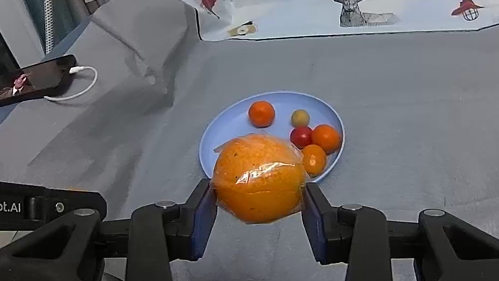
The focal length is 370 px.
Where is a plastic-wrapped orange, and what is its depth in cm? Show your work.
Location: (261, 184)
Edges: (213, 169), (304, 189)
Apparent size = √((304 − 213)² + (189 − 169)²) = 93 px
True size ≈ 3.4 cm
Distance from the camera = focal length × true size ÷ apparent size = 370 × 3.4 ÷ 93 = 13.5 cm
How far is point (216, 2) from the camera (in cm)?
79.6
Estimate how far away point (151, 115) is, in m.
0.59
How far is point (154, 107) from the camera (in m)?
0.59
